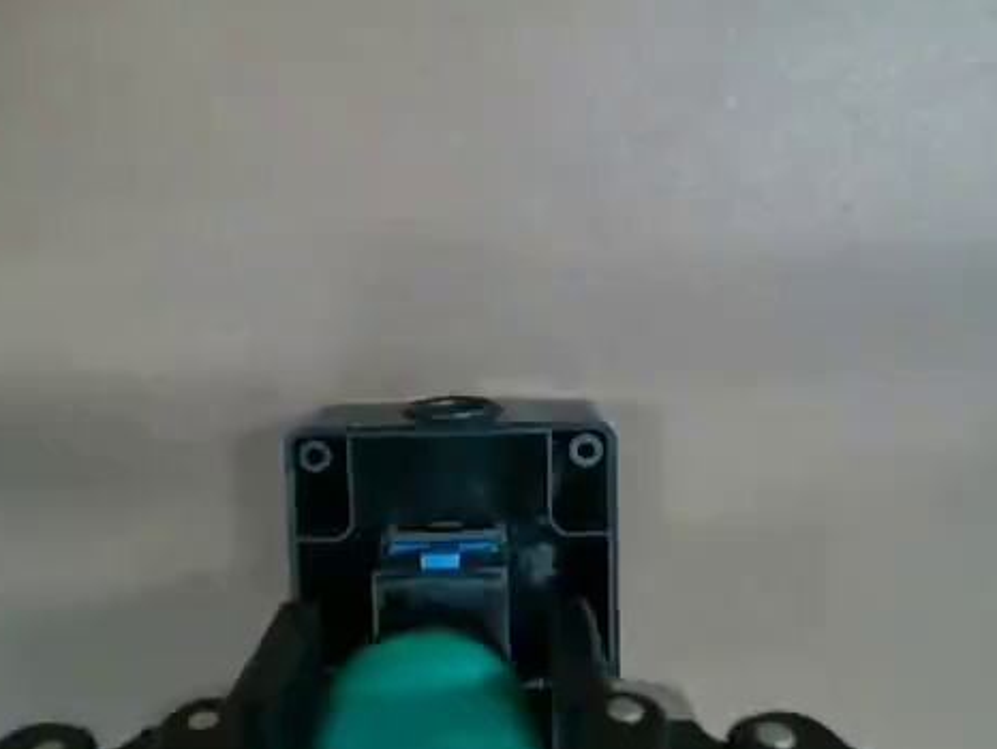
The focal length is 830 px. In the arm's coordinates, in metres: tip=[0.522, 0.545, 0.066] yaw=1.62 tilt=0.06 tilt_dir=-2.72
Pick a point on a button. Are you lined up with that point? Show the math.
Button: at (426, 741)
Going straight down, the gripper lands at: (440, 629)
Error right in the picture: about -0.001 m
Error up in the picture: about -0.009 m
Picture right, in the arm's axes = (cos(yaw), sin(yaw)) = (cos(1.62), sin(1.62)) = (-0.049, 0.999)
Picture up, in the arm's axes = (-sin(yaw), cos(yaw)) = (-0.999, -0.049)
Move = error right * picture right + error up * picture up = -0.001 * (-0.049, 0.999) + (-0.009) * (-0.999, -0.049) = (0.009, -0.001) m
New position = tip + move = (0.522, 0.545) + (0.009, -0.001) = (0.531, 0.544) m
Length of the move = sqrt(0.009^2 + (-0.001)^2) = 0.009 m
Lined up (within 0.02 m)? 0.009 < 0.02, so yes
